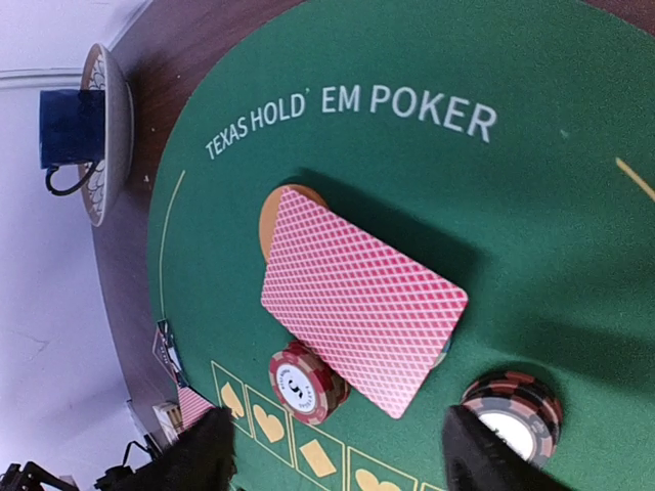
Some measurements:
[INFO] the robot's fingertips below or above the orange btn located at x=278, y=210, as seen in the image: Below
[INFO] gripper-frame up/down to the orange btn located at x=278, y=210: 1.6 inches up
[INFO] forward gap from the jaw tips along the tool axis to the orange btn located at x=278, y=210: 3.2 inches
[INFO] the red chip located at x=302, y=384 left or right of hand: Left
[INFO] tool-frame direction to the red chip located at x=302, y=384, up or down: Down
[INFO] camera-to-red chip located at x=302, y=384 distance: 5.9 inches
